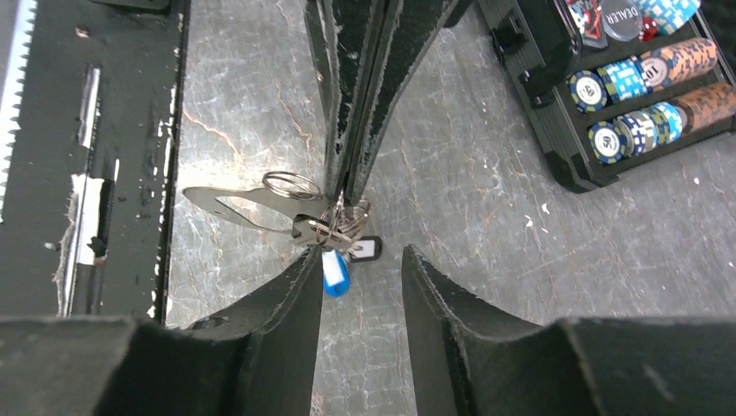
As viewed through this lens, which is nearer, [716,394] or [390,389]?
[716,394]

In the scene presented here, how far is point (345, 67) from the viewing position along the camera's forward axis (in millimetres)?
102

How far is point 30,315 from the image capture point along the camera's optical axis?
27.6 centimetres

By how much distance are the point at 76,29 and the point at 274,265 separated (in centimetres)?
26.4

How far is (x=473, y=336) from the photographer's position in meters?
0.060

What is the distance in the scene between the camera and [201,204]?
0.316 meters

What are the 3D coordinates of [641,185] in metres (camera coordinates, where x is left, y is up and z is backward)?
(-0.302, 0.026, -0.407)

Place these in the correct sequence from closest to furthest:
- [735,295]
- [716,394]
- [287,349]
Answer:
[716,394]
[287,349]
[735,295]

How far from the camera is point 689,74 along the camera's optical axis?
1.206 feet

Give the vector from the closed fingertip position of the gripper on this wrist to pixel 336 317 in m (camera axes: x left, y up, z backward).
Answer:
(0.024, -0.076, -0.171)

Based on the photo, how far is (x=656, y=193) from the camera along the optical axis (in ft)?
1.343

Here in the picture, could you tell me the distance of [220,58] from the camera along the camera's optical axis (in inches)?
13.50

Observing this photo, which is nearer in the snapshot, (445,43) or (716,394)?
(716,394)

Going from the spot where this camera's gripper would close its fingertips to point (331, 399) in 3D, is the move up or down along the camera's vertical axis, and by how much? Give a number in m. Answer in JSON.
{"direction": "down", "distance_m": 0.141}

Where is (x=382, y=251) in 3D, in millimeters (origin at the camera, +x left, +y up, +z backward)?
(-15, -38, -339)

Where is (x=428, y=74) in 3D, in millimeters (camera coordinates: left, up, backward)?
(-63, 138, -381)

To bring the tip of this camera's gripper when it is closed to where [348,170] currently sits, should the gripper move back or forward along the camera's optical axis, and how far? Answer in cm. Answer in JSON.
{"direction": "back", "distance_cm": 2.6}

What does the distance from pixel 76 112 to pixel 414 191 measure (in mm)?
296

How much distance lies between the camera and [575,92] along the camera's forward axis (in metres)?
0.342

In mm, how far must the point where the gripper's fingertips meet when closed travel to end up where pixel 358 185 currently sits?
35

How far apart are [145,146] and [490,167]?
31.7 cm

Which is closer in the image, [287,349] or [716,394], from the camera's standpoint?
[716,394]

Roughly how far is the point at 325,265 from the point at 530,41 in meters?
0.275

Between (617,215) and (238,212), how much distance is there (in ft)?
1.256

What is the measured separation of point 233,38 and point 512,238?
32.8 cm

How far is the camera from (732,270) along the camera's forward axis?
41.0cm

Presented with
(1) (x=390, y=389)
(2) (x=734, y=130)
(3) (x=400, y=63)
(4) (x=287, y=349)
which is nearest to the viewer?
(4) (x=287, y=349)
